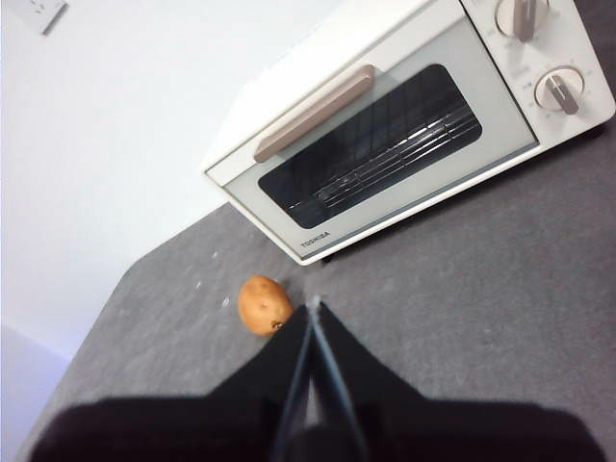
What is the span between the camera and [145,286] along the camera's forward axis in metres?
0.96

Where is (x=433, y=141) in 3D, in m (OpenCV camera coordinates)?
(0.112, -0.083, 0.413)

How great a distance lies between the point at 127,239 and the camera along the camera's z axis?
3.574 ft

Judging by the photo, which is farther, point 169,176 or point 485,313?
point 169,176

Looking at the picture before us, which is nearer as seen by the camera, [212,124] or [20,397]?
[212,124]

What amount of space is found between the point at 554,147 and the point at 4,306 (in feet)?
4.73

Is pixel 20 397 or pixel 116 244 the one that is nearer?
pixel 116 244

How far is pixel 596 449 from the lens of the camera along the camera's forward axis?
55 mm

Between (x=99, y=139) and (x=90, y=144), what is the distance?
27 mm

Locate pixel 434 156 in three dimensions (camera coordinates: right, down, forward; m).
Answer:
(0.116, -0.071, 0.423)

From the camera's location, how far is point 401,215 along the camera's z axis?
47.3cm

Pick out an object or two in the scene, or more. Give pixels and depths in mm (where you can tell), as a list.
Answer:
- oven (404, 126)
- orange-brown potato (265, 304): 510 mm

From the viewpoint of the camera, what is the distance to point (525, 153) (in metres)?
0.41

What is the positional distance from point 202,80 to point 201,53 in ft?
0.16

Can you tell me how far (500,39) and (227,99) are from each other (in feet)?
1.97

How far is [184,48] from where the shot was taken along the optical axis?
30.87 inches

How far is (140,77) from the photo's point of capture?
2.713ft

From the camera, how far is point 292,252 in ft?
1.76
